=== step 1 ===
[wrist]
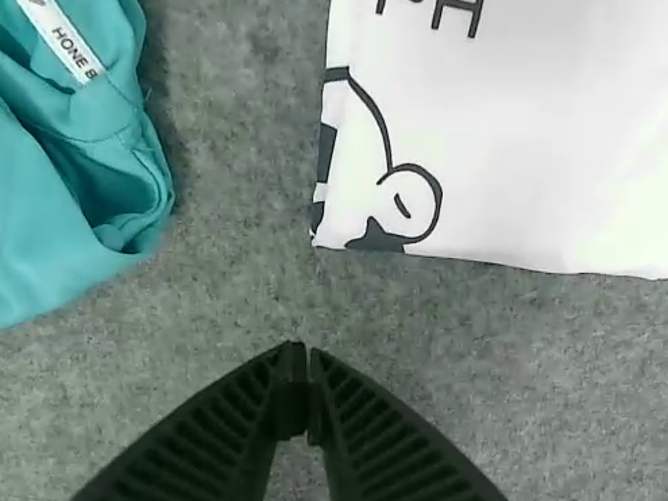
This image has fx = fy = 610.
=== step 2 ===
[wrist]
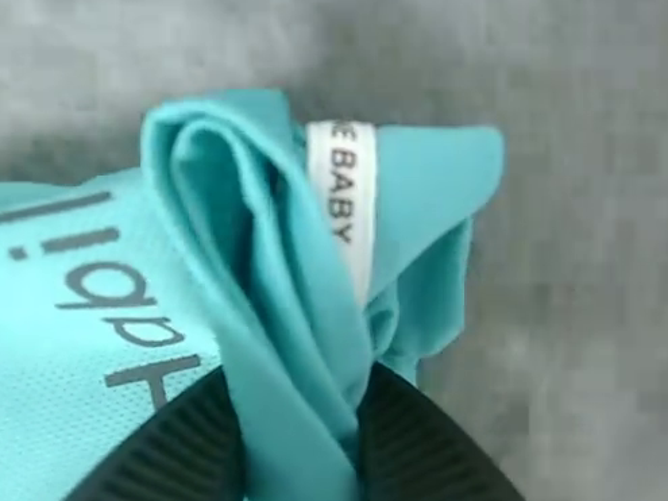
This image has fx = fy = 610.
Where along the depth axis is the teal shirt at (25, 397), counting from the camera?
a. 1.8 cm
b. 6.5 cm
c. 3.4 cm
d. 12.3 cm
d. 12.3 cm
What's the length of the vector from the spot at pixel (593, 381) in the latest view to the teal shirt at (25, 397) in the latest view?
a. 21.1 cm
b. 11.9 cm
b. 11.9 cm
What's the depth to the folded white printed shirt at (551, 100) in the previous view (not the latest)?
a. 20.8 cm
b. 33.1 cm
a. 20.8 cm
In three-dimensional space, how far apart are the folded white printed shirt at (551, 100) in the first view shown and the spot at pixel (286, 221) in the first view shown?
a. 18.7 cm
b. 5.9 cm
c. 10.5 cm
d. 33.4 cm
c. 10.5 cm
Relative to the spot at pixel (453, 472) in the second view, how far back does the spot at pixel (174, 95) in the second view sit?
2.3 cm.
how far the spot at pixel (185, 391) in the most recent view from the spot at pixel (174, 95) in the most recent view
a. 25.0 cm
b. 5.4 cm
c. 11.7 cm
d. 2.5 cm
b. 5.4 cm
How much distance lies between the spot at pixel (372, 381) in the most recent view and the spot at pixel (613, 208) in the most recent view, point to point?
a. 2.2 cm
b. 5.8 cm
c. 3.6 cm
b. 5.8 cm
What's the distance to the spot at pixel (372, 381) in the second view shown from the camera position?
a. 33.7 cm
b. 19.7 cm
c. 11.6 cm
c. 11.6 cm
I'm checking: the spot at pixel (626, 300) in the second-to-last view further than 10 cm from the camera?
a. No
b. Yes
b. Yes
